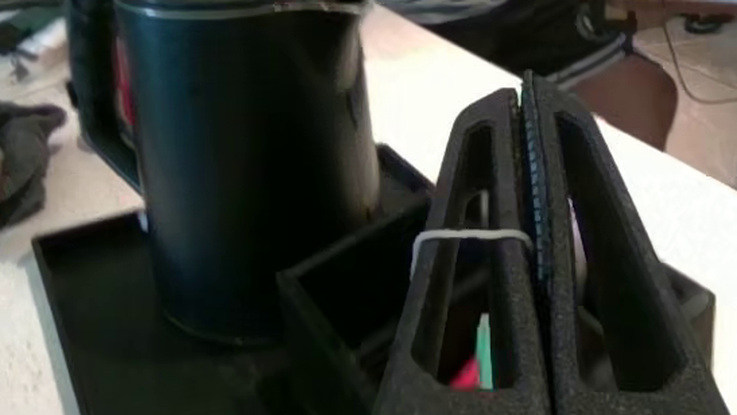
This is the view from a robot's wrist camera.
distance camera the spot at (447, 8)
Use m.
1.270

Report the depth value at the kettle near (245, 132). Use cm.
41.4

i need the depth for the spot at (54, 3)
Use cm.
101.0

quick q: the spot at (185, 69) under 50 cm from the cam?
Yes.

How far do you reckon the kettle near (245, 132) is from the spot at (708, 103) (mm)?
2303

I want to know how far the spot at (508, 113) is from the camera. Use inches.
4.3

